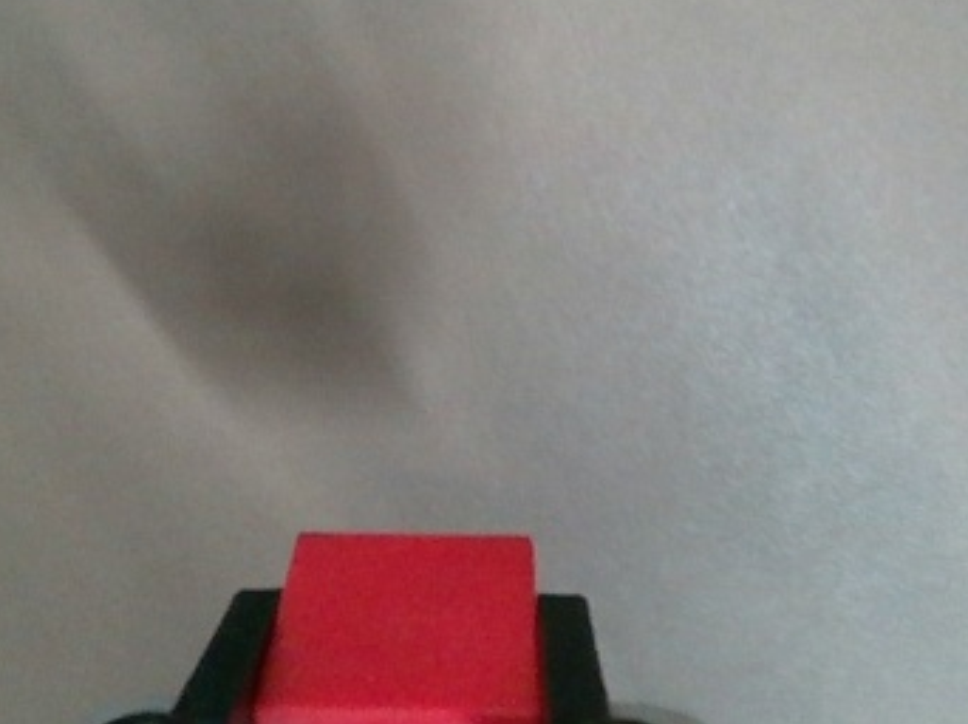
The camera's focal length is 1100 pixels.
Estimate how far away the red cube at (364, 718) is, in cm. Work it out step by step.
Actual span: about 3.3 cm
Edge pixels: (256, 718), (542, 718)
Span in the image = 542 - 256 = 286 px
Distance from the camera = focal length * actual span / span in the image = 1100 * 3.3 / 286 = 12.7 cm
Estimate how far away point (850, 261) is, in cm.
21.1
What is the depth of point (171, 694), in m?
0.253
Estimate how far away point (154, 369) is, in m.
0.221
